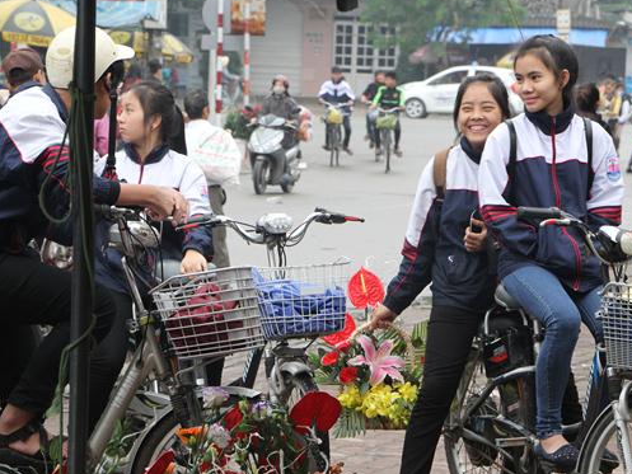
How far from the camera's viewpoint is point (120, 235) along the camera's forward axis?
491cm

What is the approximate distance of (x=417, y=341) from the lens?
21.3 feet

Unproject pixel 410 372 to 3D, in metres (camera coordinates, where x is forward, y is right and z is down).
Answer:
(6.04, 0.39, 0.57)

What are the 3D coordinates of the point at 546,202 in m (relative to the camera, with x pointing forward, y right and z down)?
(5.09, 0.81, -0.12)

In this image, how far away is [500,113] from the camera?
5.36 metres

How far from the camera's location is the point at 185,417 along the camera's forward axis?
4.95 m

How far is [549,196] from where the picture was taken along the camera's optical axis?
16.7ft

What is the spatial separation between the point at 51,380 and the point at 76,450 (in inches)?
54.7

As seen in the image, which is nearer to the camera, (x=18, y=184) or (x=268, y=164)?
(x=18, y=184)

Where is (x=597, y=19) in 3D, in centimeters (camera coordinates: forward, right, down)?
(6091, 1179, -912)

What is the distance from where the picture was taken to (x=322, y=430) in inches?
183

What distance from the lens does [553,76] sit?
5.12 metres

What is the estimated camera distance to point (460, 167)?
5.29 m

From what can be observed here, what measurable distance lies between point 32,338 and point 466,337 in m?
1.61

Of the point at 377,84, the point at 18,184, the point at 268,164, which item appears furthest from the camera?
the point at 377,84

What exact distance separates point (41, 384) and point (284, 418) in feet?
3.15

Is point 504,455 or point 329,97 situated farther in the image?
point 329,97

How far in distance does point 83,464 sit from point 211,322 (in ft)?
3.92

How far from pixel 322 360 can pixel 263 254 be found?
7.88m

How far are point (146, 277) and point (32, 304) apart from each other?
1.70 ft

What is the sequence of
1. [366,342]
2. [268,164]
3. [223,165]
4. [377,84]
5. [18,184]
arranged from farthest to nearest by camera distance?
[377,84], [268,164], [223,165], [366,342], [18,184]

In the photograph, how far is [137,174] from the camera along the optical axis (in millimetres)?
5991

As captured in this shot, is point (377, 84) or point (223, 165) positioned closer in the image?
point (223, 165)
